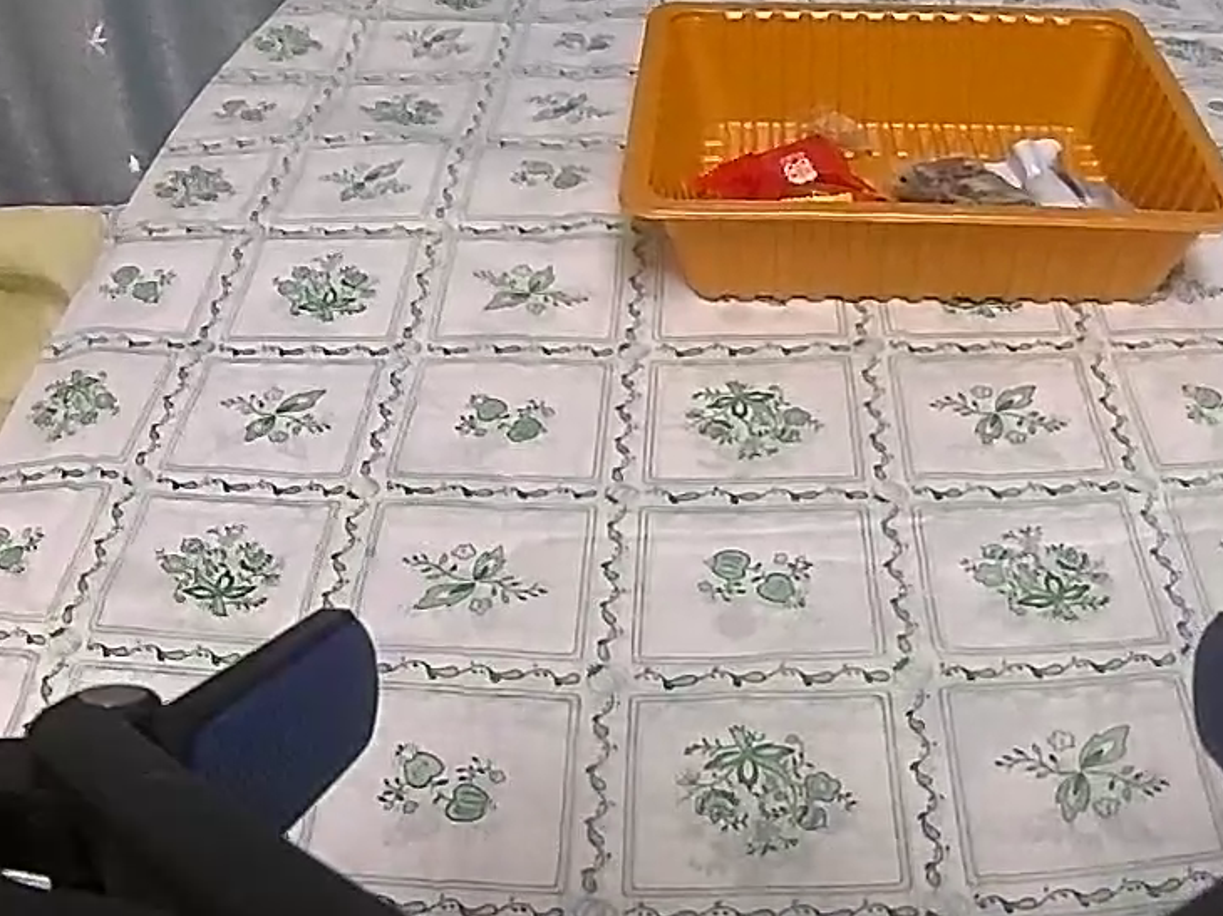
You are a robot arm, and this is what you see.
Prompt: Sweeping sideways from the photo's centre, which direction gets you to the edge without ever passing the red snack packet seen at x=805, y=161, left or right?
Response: Left

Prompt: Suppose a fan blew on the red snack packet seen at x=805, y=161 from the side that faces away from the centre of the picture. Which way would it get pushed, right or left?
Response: Left

